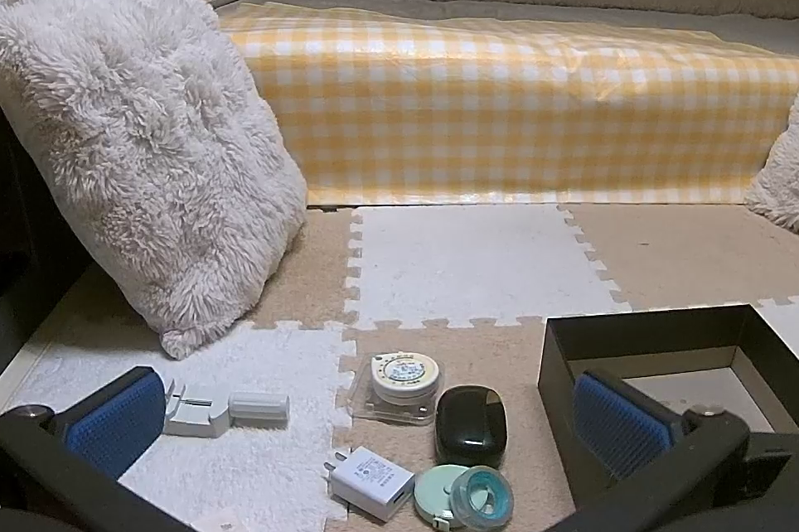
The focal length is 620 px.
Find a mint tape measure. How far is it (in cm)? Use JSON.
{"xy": [442, 495], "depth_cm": 38.1}
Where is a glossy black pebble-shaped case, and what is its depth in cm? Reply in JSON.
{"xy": [471, 426], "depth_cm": 42.2}
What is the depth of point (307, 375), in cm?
52.6
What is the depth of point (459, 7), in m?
1.705
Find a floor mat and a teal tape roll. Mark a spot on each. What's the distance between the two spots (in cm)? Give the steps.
Floor mat: at (454, 263), depth ≈ 70.9 cm
Teal tape roll: at (483, 492), depth ≈ 38.1 cm
Difference in the image plane ≈ 13.7 cm
Depth difference = 70.9 − 38.1 = 32.8 cm
Total distance = √(difference in the image plane² + depth difference²) = √(13.7² + 32.8²) = 35.5 cm
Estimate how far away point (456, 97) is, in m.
0.770
